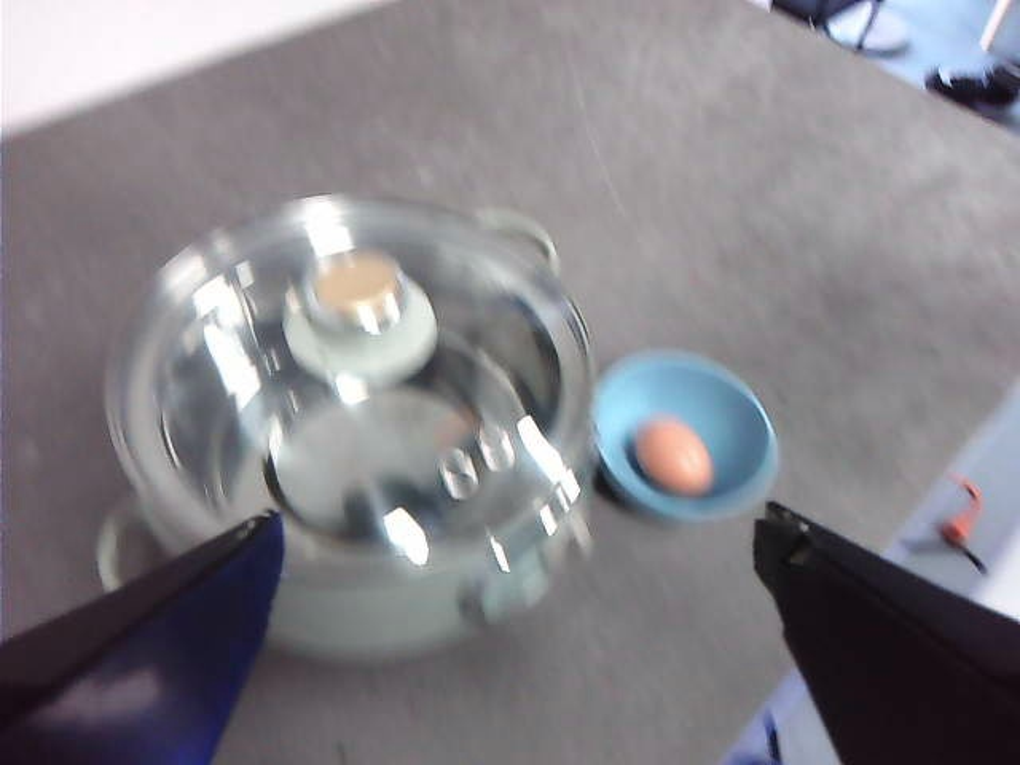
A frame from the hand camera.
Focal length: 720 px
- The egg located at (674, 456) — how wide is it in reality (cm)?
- 4.3 centimetres
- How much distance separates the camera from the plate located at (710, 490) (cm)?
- 47.3 centimetres
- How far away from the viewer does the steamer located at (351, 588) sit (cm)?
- 31.0 centimetres
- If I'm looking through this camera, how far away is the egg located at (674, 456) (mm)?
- 474 millimetres
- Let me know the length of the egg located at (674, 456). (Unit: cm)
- 6.1 centimetres
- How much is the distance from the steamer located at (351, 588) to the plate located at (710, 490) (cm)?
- 25.6 centimetres
